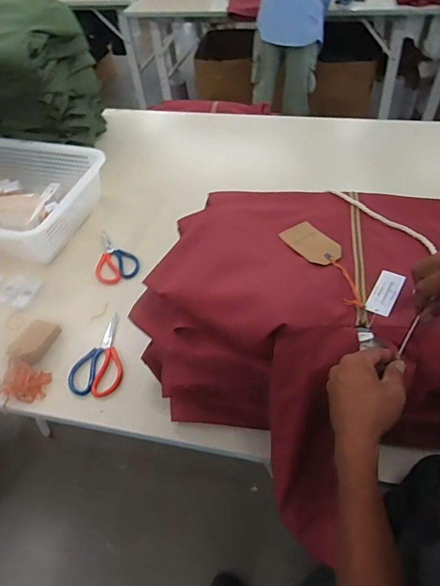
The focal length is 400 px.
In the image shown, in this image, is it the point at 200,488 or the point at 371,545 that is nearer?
the point at 371,545

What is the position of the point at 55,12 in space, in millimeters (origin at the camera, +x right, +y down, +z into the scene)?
(-434, -743, 1064)

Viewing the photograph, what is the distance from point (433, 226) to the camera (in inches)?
26.16

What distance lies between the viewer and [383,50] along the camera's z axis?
2.427 metres

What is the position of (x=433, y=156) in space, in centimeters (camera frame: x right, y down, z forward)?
(74.2, -47.6, 139.8)

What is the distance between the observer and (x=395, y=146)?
1.421 m

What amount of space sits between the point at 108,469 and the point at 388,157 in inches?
57.99

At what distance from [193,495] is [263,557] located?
0.281m

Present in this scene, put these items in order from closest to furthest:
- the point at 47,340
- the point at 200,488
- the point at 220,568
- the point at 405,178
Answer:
the point at 47,340, the point at 220,568, the point at 200,488, the point at 405,178

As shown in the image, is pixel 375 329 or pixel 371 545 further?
pixel 375 329

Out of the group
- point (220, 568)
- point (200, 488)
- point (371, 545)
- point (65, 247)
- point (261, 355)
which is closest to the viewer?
point (371, 545)

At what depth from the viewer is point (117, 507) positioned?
4.269ft

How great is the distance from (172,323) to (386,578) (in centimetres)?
36.4

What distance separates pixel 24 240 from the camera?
2.958 ft

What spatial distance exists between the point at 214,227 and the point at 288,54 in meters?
1.933

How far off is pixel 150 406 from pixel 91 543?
802mm

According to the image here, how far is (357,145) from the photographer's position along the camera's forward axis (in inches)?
57.06

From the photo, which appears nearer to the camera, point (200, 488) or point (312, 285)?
point (312, 285)

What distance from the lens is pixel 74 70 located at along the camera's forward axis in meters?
1.192

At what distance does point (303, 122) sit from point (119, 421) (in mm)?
1179

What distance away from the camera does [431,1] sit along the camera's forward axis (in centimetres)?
216.7

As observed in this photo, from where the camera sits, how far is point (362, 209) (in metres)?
0.682

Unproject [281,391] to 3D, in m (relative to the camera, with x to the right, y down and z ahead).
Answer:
(0.081, 0.130, 0.531)
